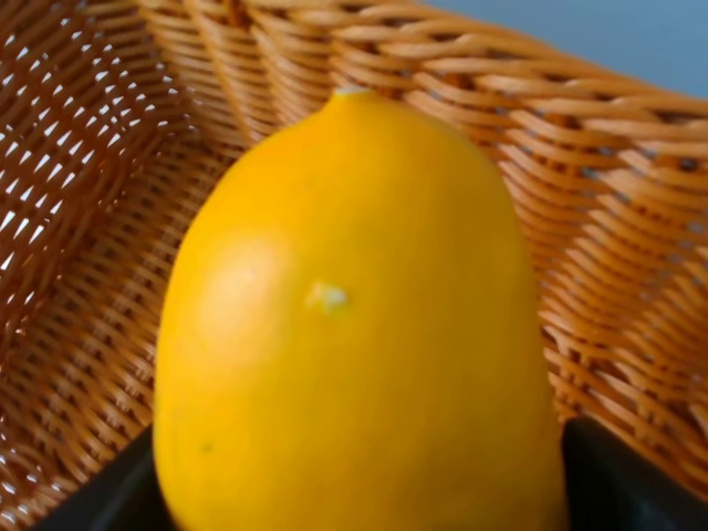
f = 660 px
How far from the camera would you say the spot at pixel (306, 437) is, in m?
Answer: That's 0.075 m.
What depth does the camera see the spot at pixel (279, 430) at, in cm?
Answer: Estimated at 7.6 cm.
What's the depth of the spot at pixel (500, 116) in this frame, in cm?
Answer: Estimated at 16.2 cm.
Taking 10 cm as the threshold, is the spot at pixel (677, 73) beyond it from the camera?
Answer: Yes.
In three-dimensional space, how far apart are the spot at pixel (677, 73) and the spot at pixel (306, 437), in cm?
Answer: The distance is about 21.1 cm.
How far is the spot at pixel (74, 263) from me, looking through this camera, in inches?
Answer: 10.2 in, roughly.
